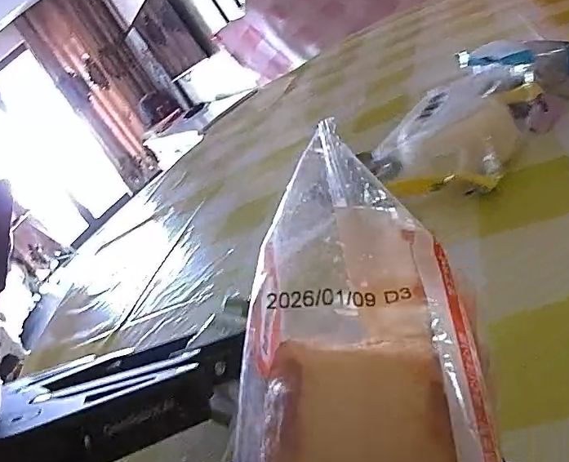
(1) What depth does the camera see the surface at (41, 219) at?
Solution: Its depth is about 485.8 cm.
(2) Nearer to camera: the surface at (435, 306), or the surface at (491, 27)?
Solution: It's the surface at (435, 306).
(3) the depth at the surface at (521, 385)?
Solution: 15.4 cm or so.
(4) How far does the surface at (2, 10) sit from the surface at (254, 33)?
Solution: Somewhere around 412.1 cm.
(5) Tell me how much more distant the surface at (254, 33) is than the surface at (94, 300).
Solution: Depth difference is 81.9 cm.
(6) Is the surface at (2, 10) at less than 180 cm from the camera? Return a boolean.
Solution: false
